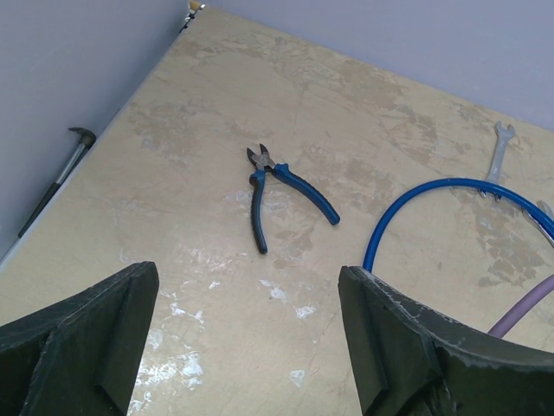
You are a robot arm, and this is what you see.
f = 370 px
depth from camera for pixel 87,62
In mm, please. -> 460 mm
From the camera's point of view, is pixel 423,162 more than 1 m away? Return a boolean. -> False
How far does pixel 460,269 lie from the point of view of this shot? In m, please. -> 0.485 m
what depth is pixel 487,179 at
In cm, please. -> 56.5 cm
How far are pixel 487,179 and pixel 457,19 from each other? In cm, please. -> 24.3 cm
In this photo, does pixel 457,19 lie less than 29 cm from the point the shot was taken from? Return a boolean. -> False
